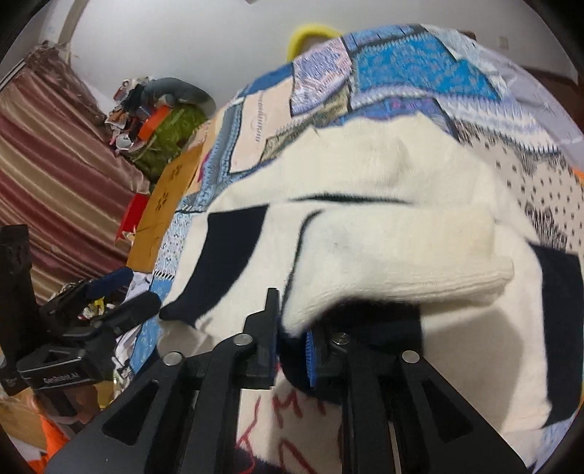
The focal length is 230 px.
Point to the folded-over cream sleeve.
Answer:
(402, 255)

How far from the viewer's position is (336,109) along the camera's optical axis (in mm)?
304

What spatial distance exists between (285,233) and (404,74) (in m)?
0.37

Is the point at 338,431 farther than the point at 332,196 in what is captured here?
No

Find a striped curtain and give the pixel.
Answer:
[55,164]

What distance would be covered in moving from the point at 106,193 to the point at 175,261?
1.52 metres

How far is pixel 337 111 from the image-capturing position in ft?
0.98

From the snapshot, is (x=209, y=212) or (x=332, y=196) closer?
(x=332, y=196)

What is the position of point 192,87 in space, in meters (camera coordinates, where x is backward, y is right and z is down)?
(-1.232, -0.659, -1.103)

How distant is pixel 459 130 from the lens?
15.8 centimetres

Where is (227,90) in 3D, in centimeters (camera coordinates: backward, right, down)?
(-134.1, -42.2, -110.6)

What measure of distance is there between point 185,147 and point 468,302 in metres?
1.22

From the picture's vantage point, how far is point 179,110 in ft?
4.36

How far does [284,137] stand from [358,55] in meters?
0.29

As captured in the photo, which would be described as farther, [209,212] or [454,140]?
[209,212]

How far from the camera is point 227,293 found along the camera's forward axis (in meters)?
0.19

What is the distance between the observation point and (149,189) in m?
1.60

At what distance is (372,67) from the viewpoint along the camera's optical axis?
1.123ft

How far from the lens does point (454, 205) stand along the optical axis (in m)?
0.14
